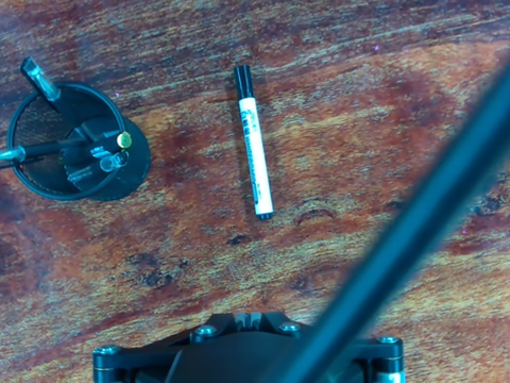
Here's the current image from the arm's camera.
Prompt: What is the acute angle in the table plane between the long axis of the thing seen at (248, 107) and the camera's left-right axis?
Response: ~81 deg

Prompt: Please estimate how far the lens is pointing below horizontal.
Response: ~87 deg

